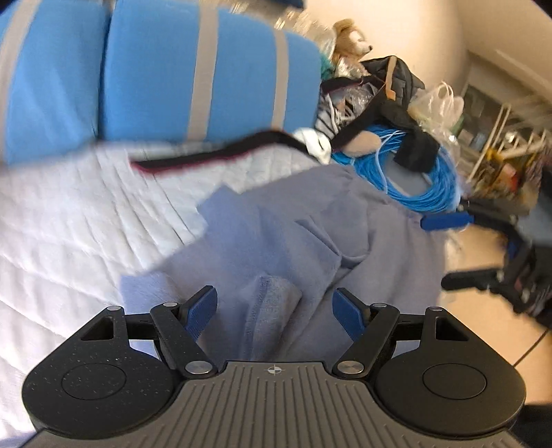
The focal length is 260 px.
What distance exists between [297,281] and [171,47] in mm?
462

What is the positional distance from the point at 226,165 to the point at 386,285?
13.71 inches

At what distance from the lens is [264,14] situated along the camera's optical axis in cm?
53.8

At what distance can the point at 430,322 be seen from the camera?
77 mm

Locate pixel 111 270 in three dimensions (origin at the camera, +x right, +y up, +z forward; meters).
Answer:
(-0.149, -0.034, 0.202)

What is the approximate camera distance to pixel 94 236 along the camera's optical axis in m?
0.219

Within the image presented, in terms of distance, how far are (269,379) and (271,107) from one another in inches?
24.44

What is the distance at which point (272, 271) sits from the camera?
0.231 metres

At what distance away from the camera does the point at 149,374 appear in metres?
0.051

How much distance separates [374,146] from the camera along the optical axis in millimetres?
696

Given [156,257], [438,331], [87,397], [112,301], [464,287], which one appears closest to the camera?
[87,397]

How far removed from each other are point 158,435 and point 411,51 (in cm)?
227.0

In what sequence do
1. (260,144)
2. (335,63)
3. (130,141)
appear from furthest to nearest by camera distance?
(335,63) > (260,144) > (130,141)

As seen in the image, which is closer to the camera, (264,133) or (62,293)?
(62,293)

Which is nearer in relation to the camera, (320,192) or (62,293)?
(62,293)

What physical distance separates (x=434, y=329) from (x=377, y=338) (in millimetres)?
21

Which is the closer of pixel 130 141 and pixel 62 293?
pixel 62 293

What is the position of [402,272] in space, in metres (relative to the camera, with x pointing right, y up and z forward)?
(0.191, -0.058, 0.344)

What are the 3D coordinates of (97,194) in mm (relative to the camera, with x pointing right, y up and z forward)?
(-219, 48, 264)

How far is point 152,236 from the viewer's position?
259mm

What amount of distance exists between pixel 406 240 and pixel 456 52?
11.063ft

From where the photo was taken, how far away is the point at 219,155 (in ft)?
1.553

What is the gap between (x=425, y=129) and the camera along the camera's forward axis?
907mm
